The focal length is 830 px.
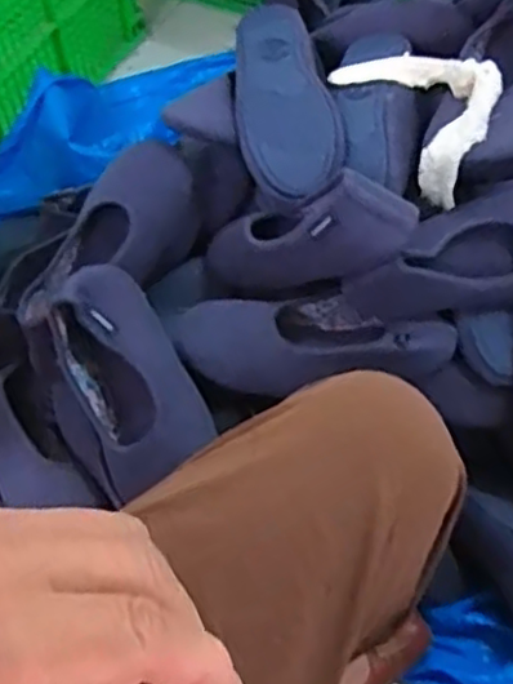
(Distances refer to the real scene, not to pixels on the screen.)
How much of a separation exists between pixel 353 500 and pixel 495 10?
0.643 meters

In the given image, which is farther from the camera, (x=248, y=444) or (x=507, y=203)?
(x=507, y=203)

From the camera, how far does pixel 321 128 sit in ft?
2.718

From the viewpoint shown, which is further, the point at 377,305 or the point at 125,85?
the point at 125,85

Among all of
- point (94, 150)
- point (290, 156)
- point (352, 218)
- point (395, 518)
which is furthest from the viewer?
point (94, 150)

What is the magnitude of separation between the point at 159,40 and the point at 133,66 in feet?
0.257

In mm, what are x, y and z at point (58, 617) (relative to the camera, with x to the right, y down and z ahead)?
(-50, 69, 216)

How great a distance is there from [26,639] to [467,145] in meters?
0.650

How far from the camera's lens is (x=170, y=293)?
2.800ft

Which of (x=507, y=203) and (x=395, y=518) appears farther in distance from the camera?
(x=507, y=203)

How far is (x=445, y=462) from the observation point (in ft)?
1.538

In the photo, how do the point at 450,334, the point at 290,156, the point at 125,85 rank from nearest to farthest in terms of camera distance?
1. the point at 450,334
2. the point at 290,156
3. the point at 125,85

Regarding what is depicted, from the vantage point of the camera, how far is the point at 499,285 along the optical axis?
76.7 centimetres

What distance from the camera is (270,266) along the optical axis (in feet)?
2.518

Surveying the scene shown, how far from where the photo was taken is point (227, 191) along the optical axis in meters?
0.928

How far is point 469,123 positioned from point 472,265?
0.133m

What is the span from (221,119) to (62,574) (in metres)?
0.685

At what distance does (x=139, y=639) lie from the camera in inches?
8.78

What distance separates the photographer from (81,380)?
74.3cm

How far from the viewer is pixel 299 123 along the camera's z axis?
836 mm

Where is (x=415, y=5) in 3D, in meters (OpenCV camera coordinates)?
(0.175, -0.370, 0.885)

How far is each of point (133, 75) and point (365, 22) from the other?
0.523 metres

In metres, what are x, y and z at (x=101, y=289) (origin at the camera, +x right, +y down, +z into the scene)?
(-0.140, -0.048, 0.749)
